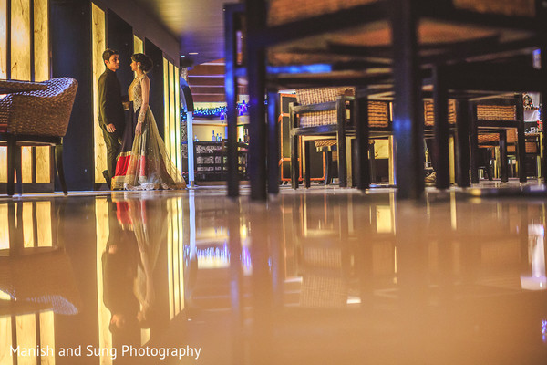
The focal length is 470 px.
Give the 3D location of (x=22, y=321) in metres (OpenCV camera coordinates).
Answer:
(-0.14, 0.08, 0.26)

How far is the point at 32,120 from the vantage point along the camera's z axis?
386 cm

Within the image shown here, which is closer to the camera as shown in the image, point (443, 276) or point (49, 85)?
point (443, 276)

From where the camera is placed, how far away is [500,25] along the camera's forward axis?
1287 mm

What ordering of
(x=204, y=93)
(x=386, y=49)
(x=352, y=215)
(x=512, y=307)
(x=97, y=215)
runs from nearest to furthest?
(x=512, y=307), (x=352, y=215), (x=97, y=215), (x=386, y=49), (x=204, y=93)

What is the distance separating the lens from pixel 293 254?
1.65 ft

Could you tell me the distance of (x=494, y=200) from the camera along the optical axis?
150cm

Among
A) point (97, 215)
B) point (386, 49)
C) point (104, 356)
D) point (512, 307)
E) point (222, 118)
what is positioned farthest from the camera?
point (222, 118)

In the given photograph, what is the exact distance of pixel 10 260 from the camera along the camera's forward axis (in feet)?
1.71

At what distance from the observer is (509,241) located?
552mm

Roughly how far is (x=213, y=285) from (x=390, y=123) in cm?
355

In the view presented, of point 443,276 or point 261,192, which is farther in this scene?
point 261,192

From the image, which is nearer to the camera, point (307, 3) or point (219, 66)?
point (307, 3)

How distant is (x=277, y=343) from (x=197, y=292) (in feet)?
0.38

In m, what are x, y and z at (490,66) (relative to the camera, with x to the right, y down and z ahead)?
(0.81, -0.43, 1.77)

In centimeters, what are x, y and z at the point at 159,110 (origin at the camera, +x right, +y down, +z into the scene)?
(-236, -149, 984)

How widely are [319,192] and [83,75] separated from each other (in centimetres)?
532

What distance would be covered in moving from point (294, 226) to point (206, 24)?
9502 mm

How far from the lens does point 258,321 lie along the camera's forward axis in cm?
25

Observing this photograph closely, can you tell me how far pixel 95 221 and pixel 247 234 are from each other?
0.50 metres

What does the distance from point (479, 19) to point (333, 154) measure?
6597 millimetres

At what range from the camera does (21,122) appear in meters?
3.78

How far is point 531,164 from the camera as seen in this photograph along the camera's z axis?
11500mm
